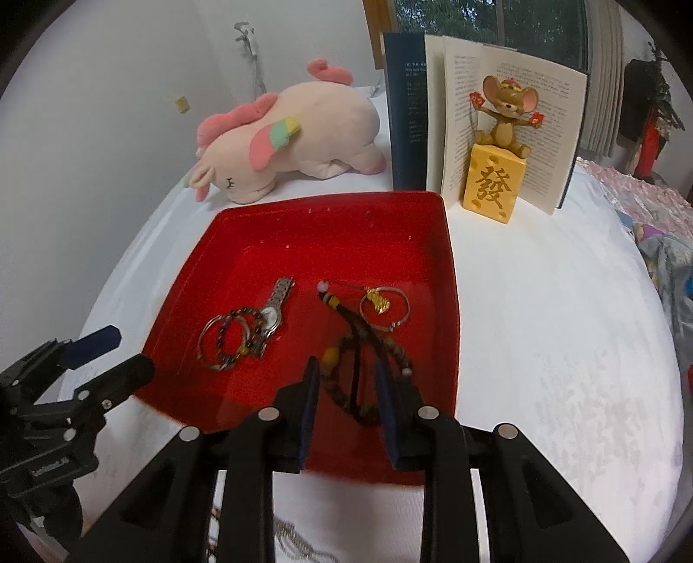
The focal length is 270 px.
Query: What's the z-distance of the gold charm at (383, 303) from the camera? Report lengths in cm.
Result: 23.8 cm
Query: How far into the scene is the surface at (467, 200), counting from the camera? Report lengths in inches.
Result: 11.5 in
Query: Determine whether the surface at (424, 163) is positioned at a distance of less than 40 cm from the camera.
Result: yes
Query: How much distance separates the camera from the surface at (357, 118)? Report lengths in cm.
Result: 30.2 cm
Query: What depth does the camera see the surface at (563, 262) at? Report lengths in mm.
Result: 227 mm
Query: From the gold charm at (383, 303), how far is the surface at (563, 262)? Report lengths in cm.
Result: 21.9 cm
